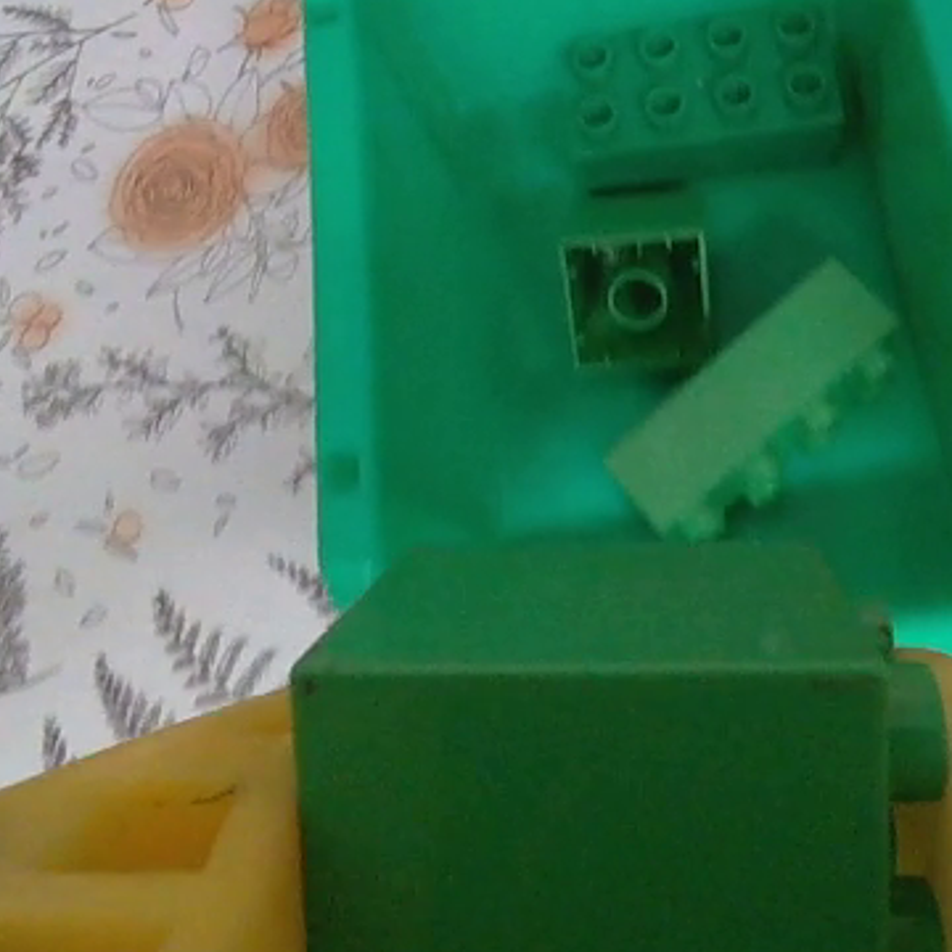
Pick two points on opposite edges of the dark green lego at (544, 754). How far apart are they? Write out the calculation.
Real span ≈ 4.5 cm
Edge pixels: (294, 754), (945, 754)
Span in the image = 945 - 294 = 651 px
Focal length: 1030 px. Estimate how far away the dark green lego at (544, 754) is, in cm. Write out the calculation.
Distance = focal length × real span / span in the image = 1030 × 4.5 / 651 = 7.1 cm
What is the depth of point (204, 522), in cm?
24.9
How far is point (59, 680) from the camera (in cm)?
24.1
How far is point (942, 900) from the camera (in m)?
0.07
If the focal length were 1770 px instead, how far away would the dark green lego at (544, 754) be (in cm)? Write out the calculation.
Distance = focal length × real span / span in the image = 1770 × 4.5 / 651 = 12.2 cm
